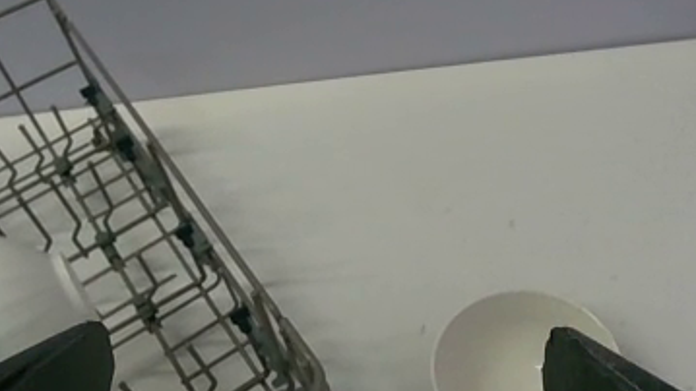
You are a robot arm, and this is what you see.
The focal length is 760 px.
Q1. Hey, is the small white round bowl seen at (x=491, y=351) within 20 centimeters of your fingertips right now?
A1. No

